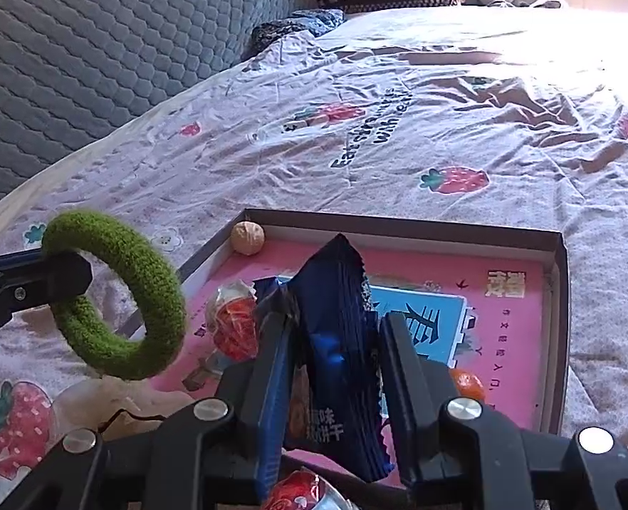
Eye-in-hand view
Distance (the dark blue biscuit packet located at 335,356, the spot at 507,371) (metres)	0.183
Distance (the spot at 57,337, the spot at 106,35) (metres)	0.776
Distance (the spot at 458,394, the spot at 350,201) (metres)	0.389
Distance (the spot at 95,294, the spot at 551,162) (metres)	0.519
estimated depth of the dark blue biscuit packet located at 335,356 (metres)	0.117
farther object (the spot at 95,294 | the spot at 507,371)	spot at 95,294
